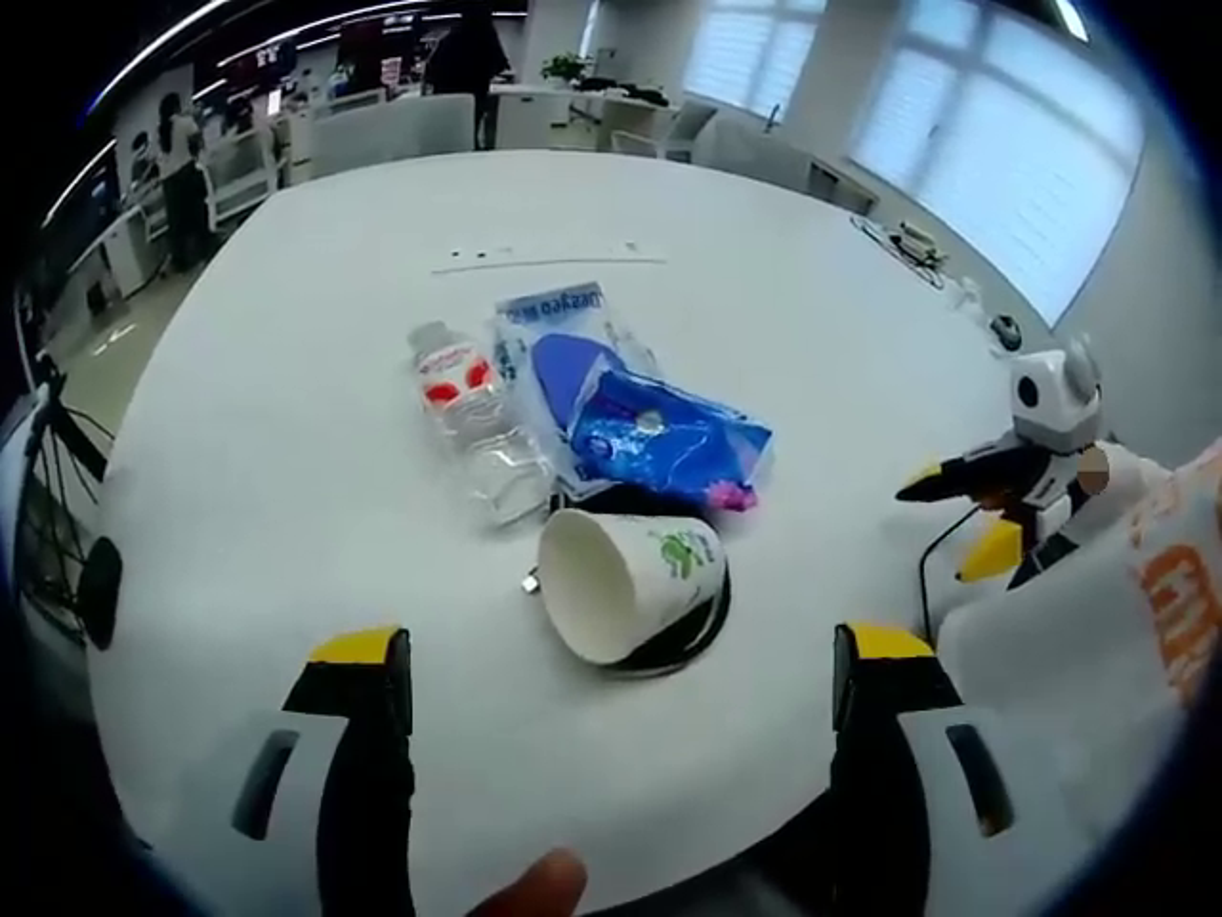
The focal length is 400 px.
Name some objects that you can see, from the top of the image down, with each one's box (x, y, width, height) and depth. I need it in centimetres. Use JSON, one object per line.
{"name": "grey chair", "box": [613, 101, 105, 59], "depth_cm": 200.8}
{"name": "grey chair", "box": [693, 117, 120, 76], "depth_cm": 112.1}
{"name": "clear plastic bottle", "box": [409, 321, 143, 204], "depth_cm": 23.0}
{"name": "blue plastic package", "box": [569, 363, 204, 149], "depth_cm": 26.8}
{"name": "black round object", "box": [550, 485, 181, 193], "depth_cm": 21.0}
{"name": "white paper cup", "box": [538, 510, 188, 155], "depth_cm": 16.5}

